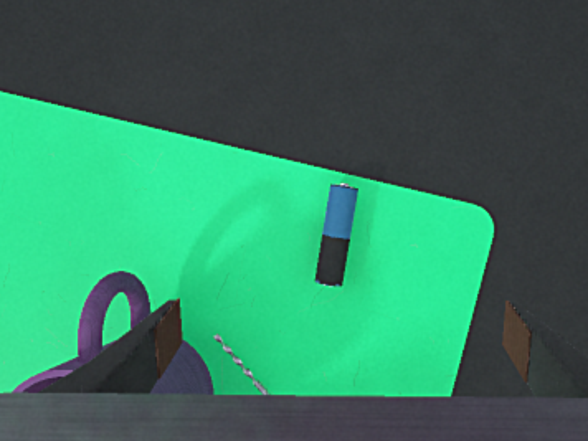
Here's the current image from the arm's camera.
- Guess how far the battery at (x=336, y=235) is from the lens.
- 29.1 cm
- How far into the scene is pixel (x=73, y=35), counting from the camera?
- 33.4 cm
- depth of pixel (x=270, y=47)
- 31.2 cm
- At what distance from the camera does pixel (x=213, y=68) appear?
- 31.8 cm
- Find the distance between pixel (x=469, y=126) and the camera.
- 29.1 cm
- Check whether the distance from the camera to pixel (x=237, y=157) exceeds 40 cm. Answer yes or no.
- No
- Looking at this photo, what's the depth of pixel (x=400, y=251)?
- 29.8 cm
